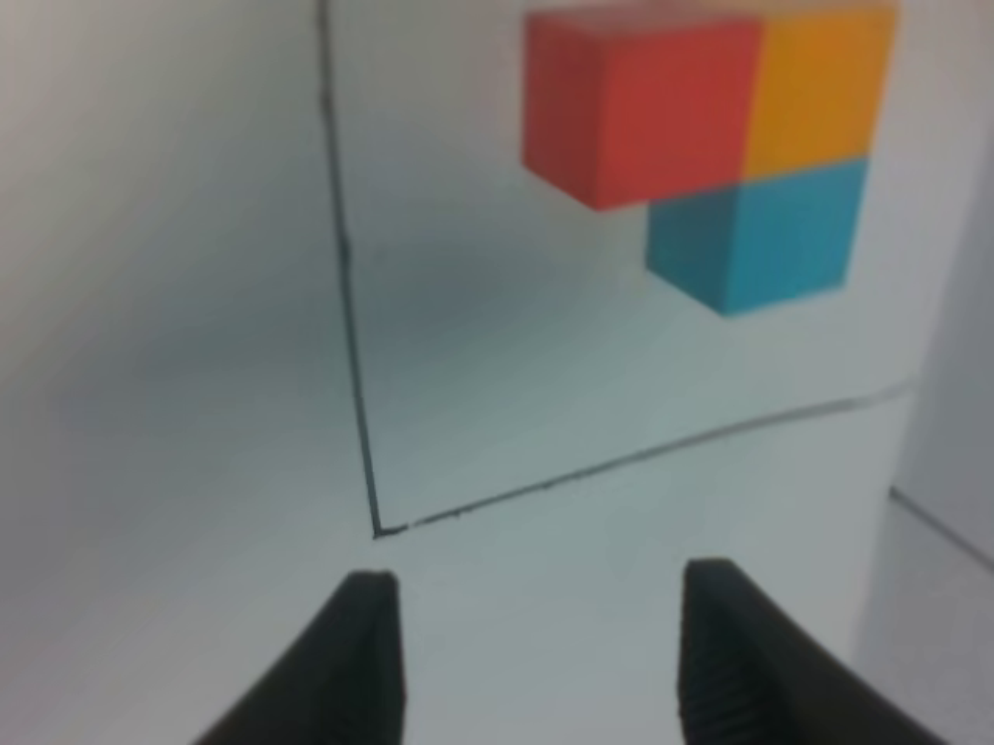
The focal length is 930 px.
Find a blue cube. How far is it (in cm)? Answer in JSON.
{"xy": [761, 233], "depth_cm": 24.2}
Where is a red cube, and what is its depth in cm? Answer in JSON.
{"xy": [637, 101], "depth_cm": 20.6}
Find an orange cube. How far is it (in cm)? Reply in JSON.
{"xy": [823, 86], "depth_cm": 22.6}
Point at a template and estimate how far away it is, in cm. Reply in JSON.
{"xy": [482, 342], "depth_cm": 25.3}
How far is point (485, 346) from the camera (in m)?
0.254
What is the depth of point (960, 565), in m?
0.394
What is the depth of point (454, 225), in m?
0.237
